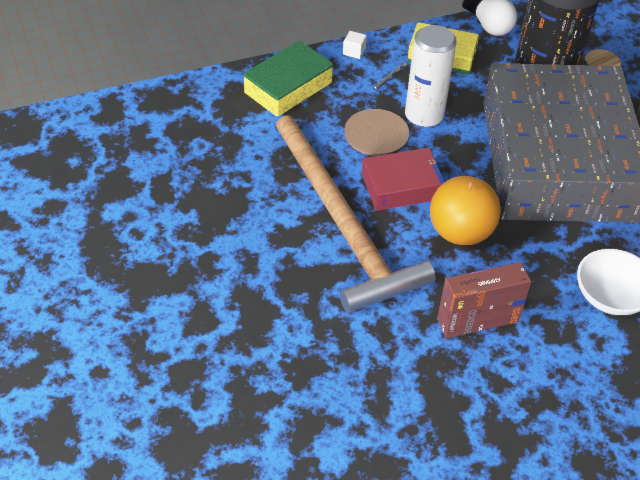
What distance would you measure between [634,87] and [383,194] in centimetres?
43.8

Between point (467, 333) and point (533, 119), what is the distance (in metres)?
0.30

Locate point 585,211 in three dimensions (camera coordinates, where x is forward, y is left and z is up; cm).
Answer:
(125.1, -32.5, 3.5)

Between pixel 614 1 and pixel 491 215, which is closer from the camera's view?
pixel 491 215

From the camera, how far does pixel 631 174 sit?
1221mm

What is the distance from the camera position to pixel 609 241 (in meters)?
1.25

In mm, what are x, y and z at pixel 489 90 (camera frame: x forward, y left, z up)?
(1356, -225, 198)

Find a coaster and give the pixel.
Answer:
(376, 132)

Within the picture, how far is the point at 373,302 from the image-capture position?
3.804 ft

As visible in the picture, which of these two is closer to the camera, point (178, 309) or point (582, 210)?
point (178, 309)

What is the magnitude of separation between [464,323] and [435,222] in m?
0.14

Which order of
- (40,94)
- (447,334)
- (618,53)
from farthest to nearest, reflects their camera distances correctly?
(40,94)
(618,53)
(447,334)

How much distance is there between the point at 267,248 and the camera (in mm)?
1222

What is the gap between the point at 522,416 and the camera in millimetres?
1084

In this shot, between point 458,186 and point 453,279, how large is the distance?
5.52 inches

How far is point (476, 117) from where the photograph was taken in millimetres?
1382

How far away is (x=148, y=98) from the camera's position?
54.55 inches

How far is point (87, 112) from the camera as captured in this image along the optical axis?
1.36 meters
